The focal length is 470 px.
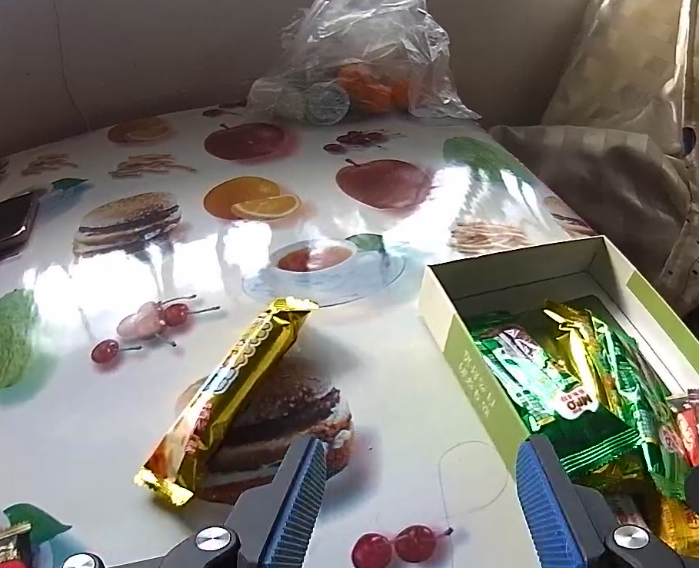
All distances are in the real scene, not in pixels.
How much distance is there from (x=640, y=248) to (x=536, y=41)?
360 millimetres

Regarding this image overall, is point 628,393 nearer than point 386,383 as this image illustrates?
Yes

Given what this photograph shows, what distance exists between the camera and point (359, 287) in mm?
311

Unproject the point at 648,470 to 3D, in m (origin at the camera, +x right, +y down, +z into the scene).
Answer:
(0.136, 0.085, 0.174)

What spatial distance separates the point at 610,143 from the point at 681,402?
1.537 ft

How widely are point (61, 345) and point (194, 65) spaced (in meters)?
0.397

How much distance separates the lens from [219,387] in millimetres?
223

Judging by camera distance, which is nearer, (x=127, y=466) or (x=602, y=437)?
(x=602, y=437)

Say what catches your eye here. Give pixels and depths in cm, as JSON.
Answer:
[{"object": "long gold-wrapped bar", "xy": [228, 402], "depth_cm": 22.3}]

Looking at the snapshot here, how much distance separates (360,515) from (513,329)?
0.139 metres

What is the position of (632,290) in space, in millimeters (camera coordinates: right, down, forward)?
(195, 1, 287)

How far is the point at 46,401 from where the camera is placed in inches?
9.22

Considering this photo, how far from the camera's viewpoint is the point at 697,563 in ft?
0.189

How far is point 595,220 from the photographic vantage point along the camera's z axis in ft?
1.946

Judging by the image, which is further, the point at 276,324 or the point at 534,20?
the point at 534,20

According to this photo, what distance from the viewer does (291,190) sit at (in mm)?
392

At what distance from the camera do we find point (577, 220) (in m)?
0.386

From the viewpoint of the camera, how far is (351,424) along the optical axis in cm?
23.7
